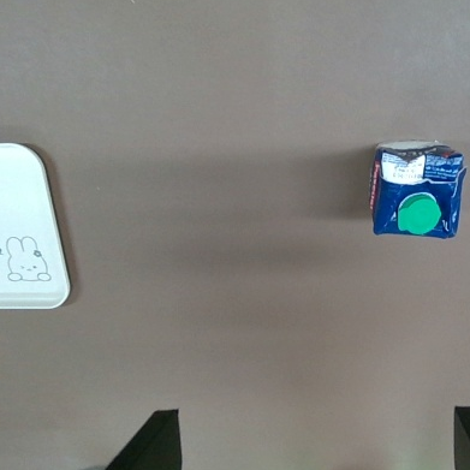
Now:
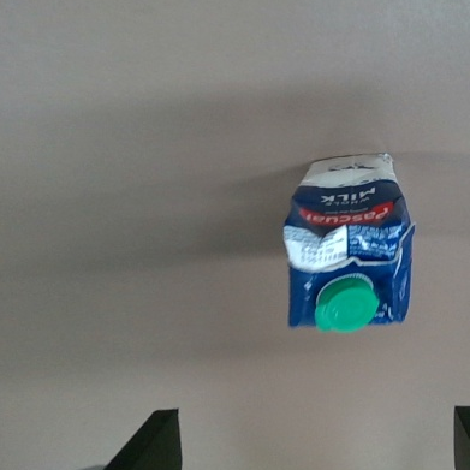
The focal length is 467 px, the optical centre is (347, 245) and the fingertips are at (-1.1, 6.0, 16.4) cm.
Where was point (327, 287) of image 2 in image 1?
[407, 199]
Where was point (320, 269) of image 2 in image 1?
[405, 183]
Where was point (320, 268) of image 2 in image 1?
[405, 182]
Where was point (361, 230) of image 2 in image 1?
[434, 158]
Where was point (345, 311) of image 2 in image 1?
[418, 216]
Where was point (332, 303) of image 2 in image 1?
[411, 208]
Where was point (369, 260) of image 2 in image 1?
[438, 180]
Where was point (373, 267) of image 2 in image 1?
[440, 185]
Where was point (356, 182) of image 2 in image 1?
[420, 146]
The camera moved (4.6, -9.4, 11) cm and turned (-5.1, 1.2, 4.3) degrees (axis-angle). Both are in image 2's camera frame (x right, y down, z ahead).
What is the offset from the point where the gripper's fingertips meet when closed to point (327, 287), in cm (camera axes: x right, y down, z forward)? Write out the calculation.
Same point in image 1: (407, 199)
Lens distortion: small
Without the rotation = (407, 199) rotated by (5.1, -1.2, -4.3) degrees = (393, 153)
Shift in y = 153 - 287 = -134 px
Pixels from centre = 153 - 245 = -92 px
Depth = (focal length * move down - pixels from centre * move ahead) / shift = (467 * (-9.4) - (-92) * 11) / (-134) = (-4389.8 - (-1012)) / (-134) = -3377.8 / (-134) = 25.2 cm
Right of the camera = (x - centre x) * depth / focal length = (327 - 347) * 25.2 / 467 = -1.1 cm
Down from the camera = (y - centre y) * depth / focal length = (287 - 245) * 25.2 / 467 = 2.3 cm
From the fingertips = (right, down, depth) - fingertips = (-1.1, 2.3, 25.2) - (-1.1, 6.0, 16.4) = (0.0, -3.7, 8.8) cm
Would the fingertips close on that exact spot? no
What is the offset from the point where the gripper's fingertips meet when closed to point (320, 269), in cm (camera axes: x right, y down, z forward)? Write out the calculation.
Same point in image 1: (405, 183)
Lens distortion: small
Without the rotation = (405, 183) rotated by (5.1, -1.2, -4.3) degrees = (390, 136)
Shift in y = 136 - 269 = -133 px
Pixels from centre = 136 - 245 = -109 px
Depth = (focal length * move down - pixels from centre * move ahead) / shift = (467 * (-9.4) - (-109) * 11) / (-133) = (-4389.8 - (-1199)) / (-133) = -3190.8 / (-133) = 24.0 cm
Right of the camera = (x - centre x) * depth / focal length = (320 - 347) * 24.0 / 467 = -1.4 cm
Down from the camera = (y - centre y) * depth / focal length = (269 - 245) * 24.0 / 467 = 1.2 cm
From the fingertips = (right, down, depth) - fingertips = (-1.4, 1.2, 24.0) - (-1.1, 6.0, 16.4) = (-0.3, -4.8, 7.6) cm
Would the fingertips close on that exact spot? no
